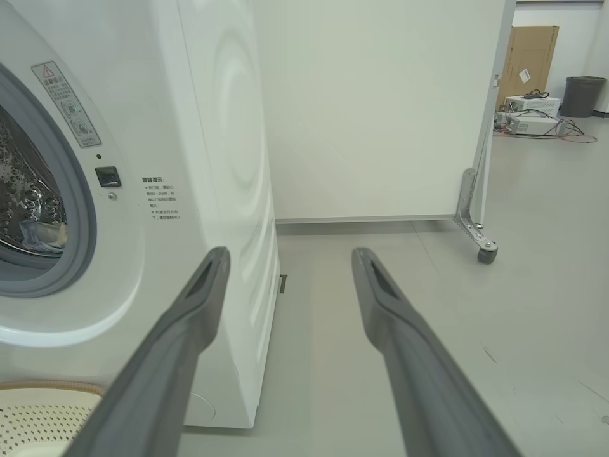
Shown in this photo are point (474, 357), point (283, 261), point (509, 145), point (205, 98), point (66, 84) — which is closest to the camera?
point (66, 84)

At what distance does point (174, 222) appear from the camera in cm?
31.2

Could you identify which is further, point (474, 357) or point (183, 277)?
point (474, 357)

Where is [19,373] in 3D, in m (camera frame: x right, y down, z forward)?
(-0.471, 0.238, 0.445)

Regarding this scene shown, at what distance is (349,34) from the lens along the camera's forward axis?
0.854m

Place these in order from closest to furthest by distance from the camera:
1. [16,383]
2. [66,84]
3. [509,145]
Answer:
1. [66,84]
2. [16,383]
3. [509,145]

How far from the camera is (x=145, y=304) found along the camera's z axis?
364 mm

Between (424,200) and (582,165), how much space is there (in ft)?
4.204

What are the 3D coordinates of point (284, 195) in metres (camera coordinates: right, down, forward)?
(-0.069, -0.109, 1.053)

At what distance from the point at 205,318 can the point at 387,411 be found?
587 mm

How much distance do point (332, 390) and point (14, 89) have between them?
641mm

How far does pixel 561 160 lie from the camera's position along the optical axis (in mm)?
1833

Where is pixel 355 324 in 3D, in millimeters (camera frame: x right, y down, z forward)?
(123, 234, 747)

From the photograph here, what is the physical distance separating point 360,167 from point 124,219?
796 millimetres

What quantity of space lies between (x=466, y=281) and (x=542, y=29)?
319.2 cm

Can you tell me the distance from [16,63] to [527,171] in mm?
1997

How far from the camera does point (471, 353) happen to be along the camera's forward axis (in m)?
0.661

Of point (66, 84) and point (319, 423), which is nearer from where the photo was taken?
point (66, 84)

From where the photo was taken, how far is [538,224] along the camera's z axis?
1155mm

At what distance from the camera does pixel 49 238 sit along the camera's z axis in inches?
19.03

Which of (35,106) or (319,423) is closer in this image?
(35,106)

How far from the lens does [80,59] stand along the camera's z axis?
0.808 ft

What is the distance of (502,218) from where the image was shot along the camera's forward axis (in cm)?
121.0
